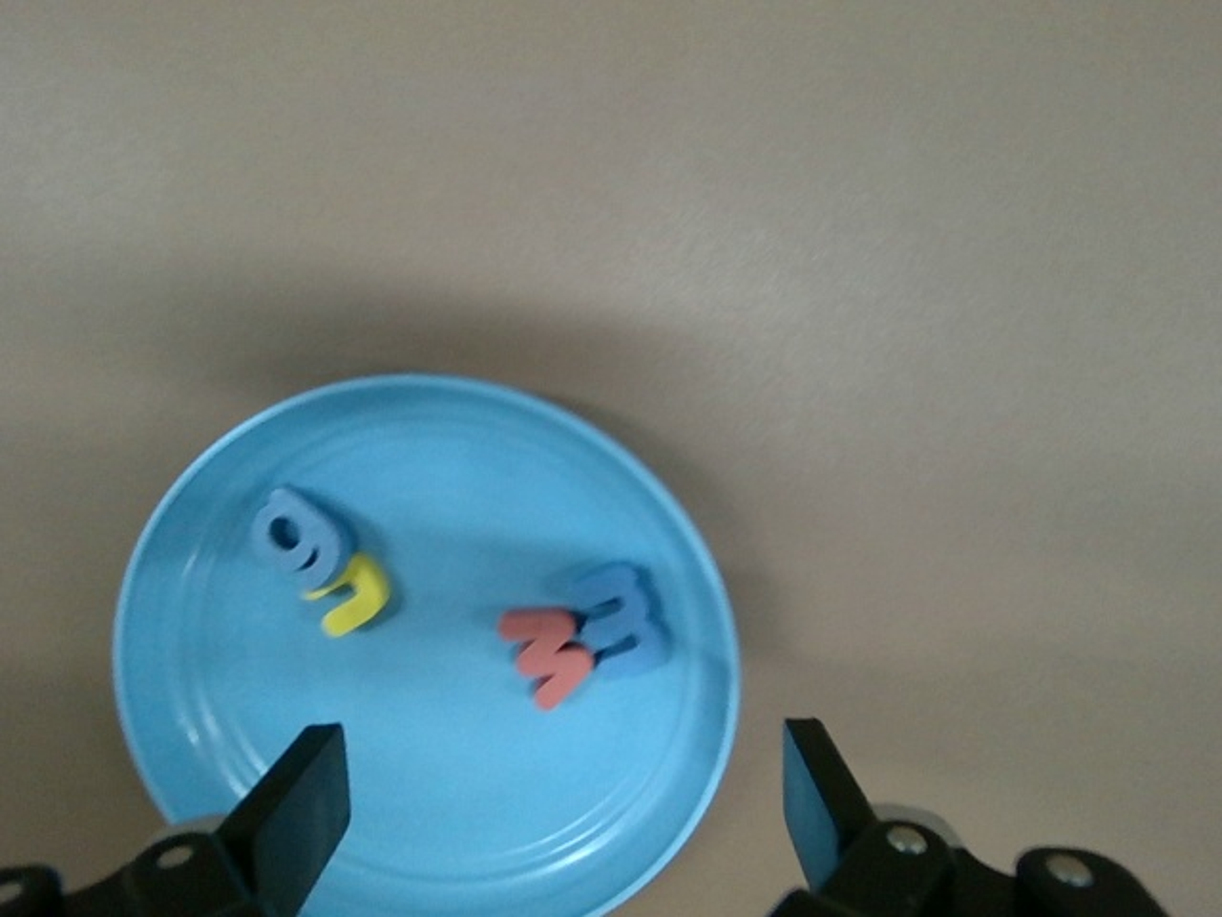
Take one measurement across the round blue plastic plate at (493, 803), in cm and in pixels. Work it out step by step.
Actual span ≈ 19.4 cm
Edge pixels: (115, 646), (736, 646)
Span in the image = 736 − 115 = 621 px
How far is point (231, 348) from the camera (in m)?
0.237
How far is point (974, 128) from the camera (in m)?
0.224
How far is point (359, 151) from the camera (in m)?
0.226
